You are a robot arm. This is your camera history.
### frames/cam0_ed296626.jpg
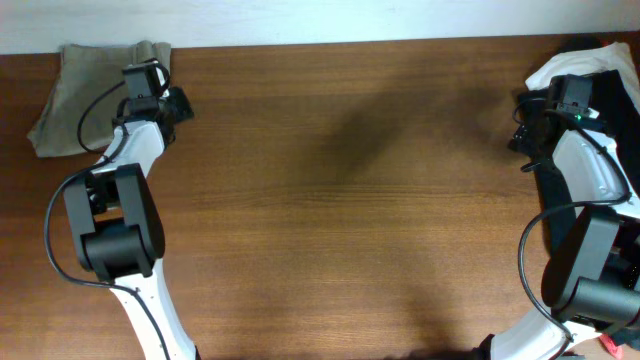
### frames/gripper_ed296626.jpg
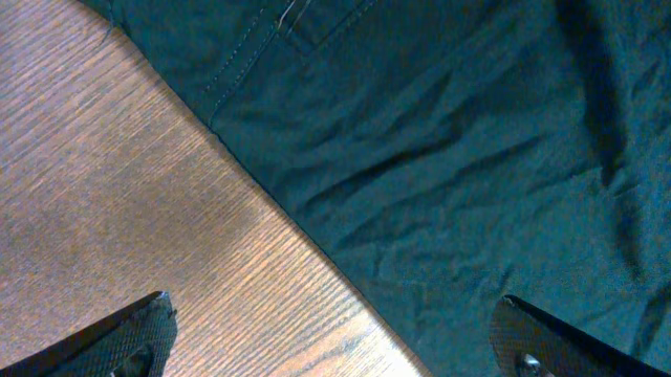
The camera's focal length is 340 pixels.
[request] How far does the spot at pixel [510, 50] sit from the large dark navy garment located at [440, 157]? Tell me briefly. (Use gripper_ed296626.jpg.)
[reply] Close to 87 mm.
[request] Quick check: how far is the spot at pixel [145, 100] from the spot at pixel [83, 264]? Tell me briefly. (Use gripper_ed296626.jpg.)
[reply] Straight line: 89 mm.
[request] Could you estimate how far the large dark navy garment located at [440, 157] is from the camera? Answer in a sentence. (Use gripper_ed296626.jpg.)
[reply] It's roughly 203 mm from the lens.
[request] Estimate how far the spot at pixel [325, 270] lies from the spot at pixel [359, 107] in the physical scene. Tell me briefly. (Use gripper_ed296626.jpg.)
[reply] Close to 94 mm.
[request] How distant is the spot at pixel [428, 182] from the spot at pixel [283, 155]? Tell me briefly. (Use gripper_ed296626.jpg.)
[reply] Somewhere around 85 mm.
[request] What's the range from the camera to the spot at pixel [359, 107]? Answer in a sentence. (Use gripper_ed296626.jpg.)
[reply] I'd say 197 mm.
